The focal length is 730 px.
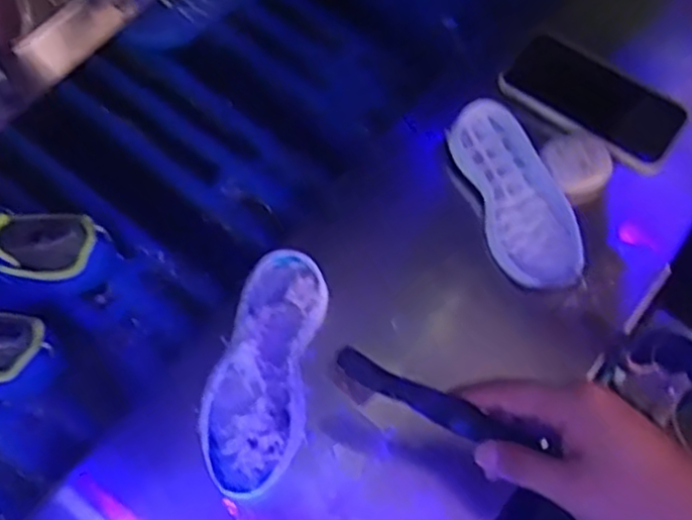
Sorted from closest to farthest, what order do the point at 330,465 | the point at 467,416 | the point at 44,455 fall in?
the point at 467,416
the point at 44,455
the point at 330,465

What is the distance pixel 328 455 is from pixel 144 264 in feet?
0.720

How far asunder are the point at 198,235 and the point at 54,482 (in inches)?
8.99

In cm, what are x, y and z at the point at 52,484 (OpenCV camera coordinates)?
(-21.6, 16.5, 53.3)

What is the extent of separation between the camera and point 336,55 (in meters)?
0.718

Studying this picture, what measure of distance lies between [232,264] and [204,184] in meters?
0.083

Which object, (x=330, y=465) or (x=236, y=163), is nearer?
(x=330, y=465)

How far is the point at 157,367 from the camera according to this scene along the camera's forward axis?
575mm

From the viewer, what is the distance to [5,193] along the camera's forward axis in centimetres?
62.9

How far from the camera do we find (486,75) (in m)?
0.697

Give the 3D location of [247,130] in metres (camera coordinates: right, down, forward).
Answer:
(-0.092, -0.120, 0.674)

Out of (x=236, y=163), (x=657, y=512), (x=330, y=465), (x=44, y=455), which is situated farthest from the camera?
(x=236, y=163)

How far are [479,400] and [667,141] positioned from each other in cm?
33.0

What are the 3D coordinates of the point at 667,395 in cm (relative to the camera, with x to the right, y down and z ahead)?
(26.2, 11.0, 60.1)

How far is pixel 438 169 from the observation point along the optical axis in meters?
0.614

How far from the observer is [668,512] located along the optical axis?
386mm

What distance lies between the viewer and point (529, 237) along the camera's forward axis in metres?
0.579

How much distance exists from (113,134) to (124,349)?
0.716 feet

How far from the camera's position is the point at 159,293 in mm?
591

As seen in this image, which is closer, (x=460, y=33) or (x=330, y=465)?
(x=330, y=465)

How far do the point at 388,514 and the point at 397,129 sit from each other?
0.330 metres

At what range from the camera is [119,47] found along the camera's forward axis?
2.278 ft

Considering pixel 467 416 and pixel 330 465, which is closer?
pixel 467 416
